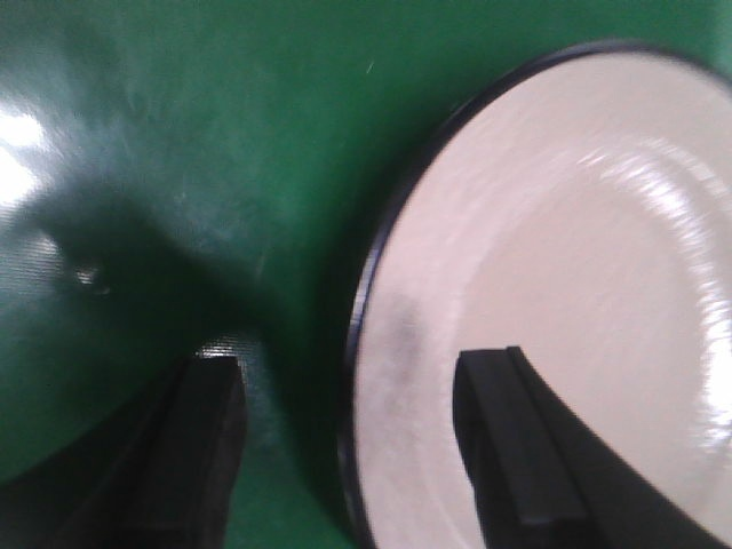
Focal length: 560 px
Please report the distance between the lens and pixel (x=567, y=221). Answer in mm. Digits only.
209

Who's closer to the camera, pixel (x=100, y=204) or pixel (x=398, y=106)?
pixel (x=100, y=204)

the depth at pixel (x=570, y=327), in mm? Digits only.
214

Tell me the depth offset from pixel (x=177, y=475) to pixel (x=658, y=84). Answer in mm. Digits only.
126

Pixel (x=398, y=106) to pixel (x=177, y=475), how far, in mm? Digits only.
151

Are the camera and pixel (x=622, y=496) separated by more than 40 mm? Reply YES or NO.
YES

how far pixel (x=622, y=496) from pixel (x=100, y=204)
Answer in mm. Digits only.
139

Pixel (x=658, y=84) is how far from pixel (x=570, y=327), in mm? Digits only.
93

